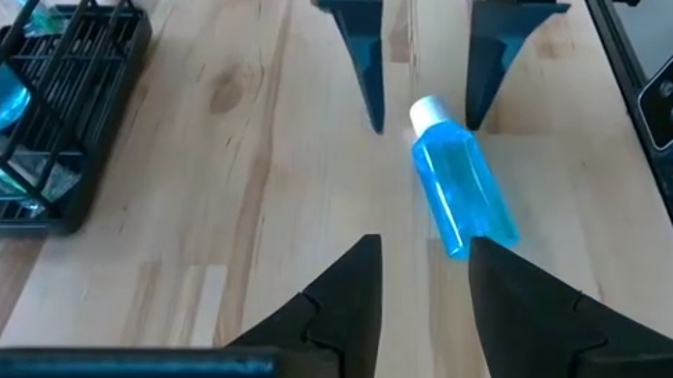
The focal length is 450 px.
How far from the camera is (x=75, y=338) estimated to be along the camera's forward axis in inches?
7.87

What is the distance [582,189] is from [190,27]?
268 millimetres

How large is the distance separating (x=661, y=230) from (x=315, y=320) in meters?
0.233

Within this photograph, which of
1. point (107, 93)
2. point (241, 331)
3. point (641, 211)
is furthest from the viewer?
point (107, 93)

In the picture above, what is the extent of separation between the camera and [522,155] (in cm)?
24.8

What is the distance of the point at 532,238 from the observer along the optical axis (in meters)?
0.220

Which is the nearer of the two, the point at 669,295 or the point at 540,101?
the point at 669,295

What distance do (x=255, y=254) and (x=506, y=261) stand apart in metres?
0.153

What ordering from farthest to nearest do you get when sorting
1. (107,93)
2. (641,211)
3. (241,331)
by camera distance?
(107,93) > (641,211) > (241,331)

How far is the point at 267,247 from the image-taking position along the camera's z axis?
0.221 metres

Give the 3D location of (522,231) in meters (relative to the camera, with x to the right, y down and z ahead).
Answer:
(0.096, 0.022, 0.222)

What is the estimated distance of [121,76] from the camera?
0.265m

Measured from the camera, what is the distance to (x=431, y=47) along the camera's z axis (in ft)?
0.976

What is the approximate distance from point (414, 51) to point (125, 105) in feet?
0.594

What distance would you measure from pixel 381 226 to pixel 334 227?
24mm

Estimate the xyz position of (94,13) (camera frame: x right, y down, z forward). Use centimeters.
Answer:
(-15.0, -11.0, 29.3)

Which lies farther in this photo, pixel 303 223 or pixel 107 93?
pixel 107 93

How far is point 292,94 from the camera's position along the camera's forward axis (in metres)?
0.276

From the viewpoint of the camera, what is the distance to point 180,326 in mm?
201

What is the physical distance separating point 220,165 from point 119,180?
5.1cm

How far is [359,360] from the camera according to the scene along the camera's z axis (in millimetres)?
73

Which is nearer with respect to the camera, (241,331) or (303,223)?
(241,331)

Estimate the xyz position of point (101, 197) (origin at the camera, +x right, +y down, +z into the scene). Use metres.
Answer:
(-0.118, 0.004, 0.238)
